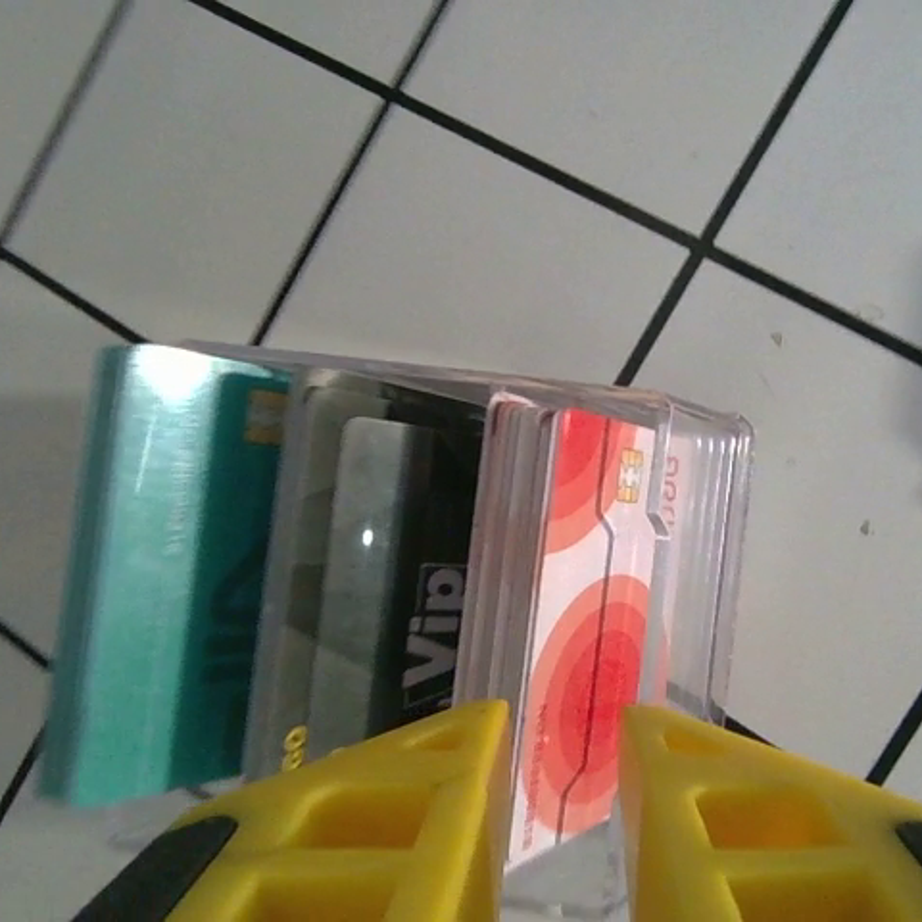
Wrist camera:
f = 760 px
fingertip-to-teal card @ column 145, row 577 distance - 91 millimetres
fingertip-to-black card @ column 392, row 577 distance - 64 millimetres
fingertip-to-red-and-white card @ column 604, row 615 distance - 58 millimetres
